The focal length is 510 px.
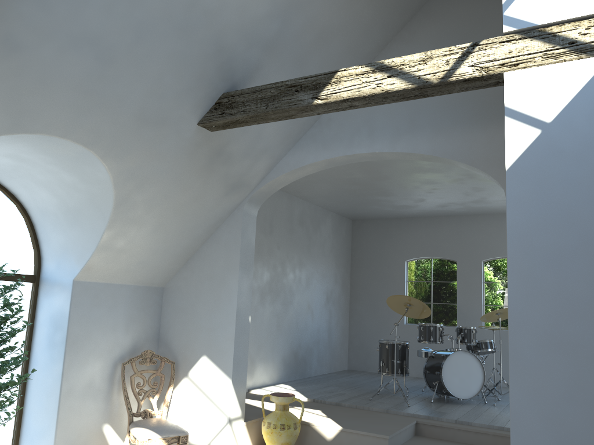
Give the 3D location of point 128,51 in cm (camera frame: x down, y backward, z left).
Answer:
(-112, -336, 110)

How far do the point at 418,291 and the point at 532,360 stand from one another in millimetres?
7034

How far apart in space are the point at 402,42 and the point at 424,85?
173 centimetres

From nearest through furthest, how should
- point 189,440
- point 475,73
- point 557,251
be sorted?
point 557,251, point 475,73, point 189,440

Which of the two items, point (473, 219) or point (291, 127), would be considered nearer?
point (291, 127)

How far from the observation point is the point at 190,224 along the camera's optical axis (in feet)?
17.0

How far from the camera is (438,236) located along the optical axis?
31.3ft

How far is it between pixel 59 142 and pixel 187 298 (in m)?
2.41

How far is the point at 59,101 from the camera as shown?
131 inches

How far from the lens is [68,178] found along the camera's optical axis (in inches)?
168

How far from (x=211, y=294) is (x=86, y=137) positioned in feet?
7.56

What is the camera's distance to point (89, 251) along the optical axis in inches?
184

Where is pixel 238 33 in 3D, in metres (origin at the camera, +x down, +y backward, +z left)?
(-1.38, -3.76, 0.43)

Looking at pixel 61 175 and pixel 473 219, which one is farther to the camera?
pixel 473 219

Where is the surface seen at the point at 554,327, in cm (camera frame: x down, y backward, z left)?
(55, -268, -134)

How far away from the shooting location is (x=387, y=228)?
1003 cm

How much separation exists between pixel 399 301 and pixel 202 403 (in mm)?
3096

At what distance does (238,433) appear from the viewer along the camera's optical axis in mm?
5178

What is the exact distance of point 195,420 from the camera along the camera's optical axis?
17.2ft

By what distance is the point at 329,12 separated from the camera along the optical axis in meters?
4.14

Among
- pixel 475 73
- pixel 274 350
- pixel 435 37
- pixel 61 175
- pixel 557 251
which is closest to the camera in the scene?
pixel 557 251

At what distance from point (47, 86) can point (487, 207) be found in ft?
23.4
